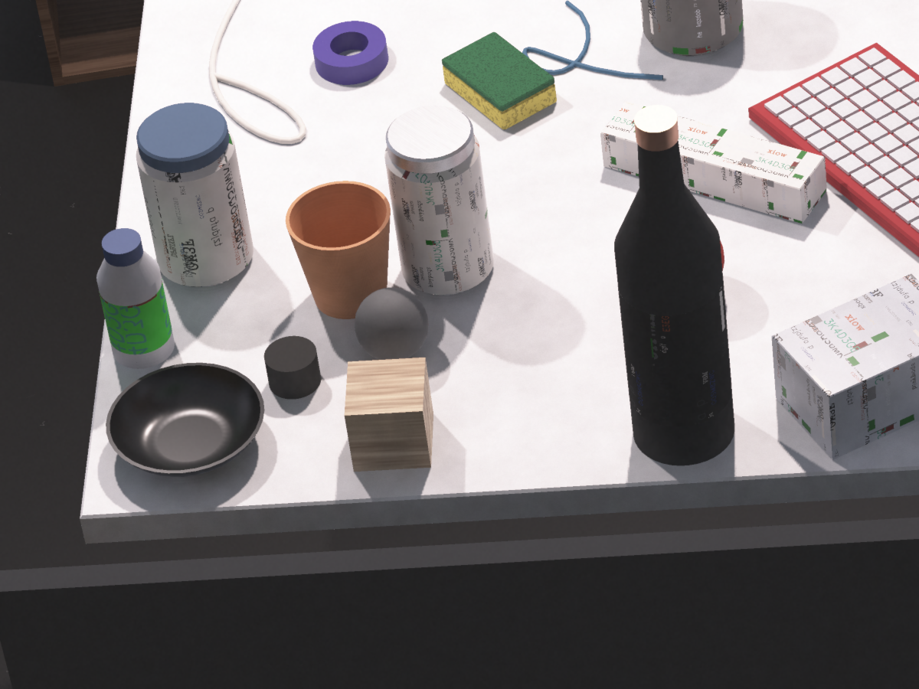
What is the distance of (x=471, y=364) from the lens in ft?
10.27

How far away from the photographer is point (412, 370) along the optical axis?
119.95 inches

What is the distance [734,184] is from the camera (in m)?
3.22

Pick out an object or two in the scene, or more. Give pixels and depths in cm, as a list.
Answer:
- box (853, 368): 299.0 cm
- cap (292, 367): 310.6 cm

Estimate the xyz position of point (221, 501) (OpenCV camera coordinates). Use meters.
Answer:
(-0.177, 0.117, 3.049)

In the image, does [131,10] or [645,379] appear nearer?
[645,379]

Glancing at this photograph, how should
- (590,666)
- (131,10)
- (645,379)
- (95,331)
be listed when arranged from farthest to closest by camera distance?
(131,10), (95,331), (645,379), (590,666)

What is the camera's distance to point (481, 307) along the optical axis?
317.8cm

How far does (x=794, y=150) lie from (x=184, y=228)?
483 millimetres

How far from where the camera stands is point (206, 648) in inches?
109.49

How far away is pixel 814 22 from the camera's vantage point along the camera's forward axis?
3.40m

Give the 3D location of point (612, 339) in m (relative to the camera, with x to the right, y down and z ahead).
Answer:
(0.117, -0.004, 3.136)

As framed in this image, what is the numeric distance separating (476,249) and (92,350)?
1.10 meters

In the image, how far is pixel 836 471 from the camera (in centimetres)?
300.6

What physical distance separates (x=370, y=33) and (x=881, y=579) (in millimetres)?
882

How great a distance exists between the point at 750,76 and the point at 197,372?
1.799 feet

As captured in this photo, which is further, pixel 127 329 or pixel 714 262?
pixel 127 329

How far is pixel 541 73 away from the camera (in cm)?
334.1
